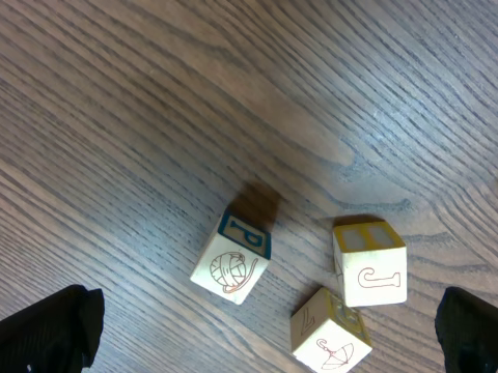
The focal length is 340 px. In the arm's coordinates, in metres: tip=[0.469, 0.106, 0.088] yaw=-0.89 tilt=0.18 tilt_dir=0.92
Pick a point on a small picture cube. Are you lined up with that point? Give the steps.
Small picture cube: at (236, 255)
Where the gripper would land: (262, 201)
Gap right in the image ≈ -0.011 m
Gap up in the image ≈ -0.017 m
Image right, in the arm's axes = (cos(yaw), sin(yaw)) = (cos(-0.89), sin(-0.89)) = (0.629, -0.777)
Image up, in the arm's axes = (-sin(yaw), cos(yaw)) = (0.777, 0.629)
Move = gap right · image right + gap up · image up = -0.011 · (0.629, -0.777) + (-0.017) · (0.777, 0.629) = (-0.020, -0.002) m
Goal = tip + move = (0.469, 0.106) + (-0.020, -0.002) = (0.449, 0.104) m
Length of the move = √((-0.020)² + (-0.002)²) = 0.02010 m
Lined up (within 0.02 m)? 0.02010 ≥ 0.02, so no
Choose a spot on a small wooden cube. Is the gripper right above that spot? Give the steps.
Small wooden cube: at (330, 338)
Where the gripper would land: (262, 201)
Gap right in the image ≈ 0.037 m
Gap up in the image ≈ -0.064 m
Image right, in the arm's axes = (cos(yaw), sin(yaw)) = (cos(-0.89), sin(-0.89)) = (0.629, -0.777)
Image up, in the arm's axes = (-sin(yaw), cos(yaw)) = (0.777, 0.629)
Move = gap right · image right + gap up · image up = 0.037 · (0.629, -0.777) + (-0.064) · (0.777, 0.629) = (-0.026, -0.069) m
Goal = tip + move = (0.469, 0.106) + (-0.026, -0.069) = (0.443, 0.037) m
Length of the move = √((-0.026)² + (-0.069)²) = 0.074 m
Lined up (within 0.02 m)? 0.074 ≥ 0.02, so no
